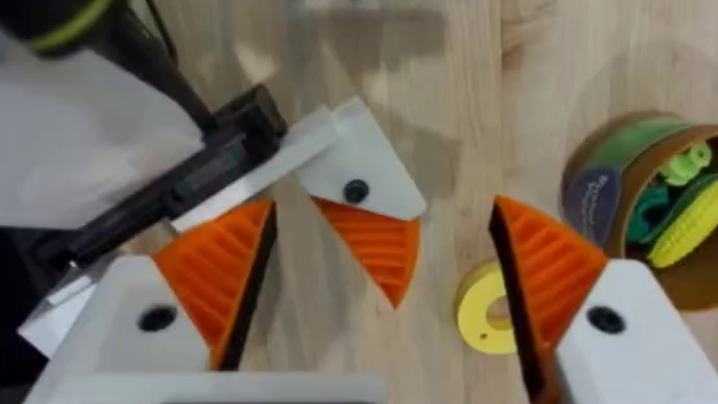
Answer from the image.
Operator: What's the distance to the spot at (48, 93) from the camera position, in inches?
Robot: 5in
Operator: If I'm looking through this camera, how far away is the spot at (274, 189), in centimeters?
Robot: 38cm
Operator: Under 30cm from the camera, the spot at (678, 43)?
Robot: nope
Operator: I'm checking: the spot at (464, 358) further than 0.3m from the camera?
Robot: yep
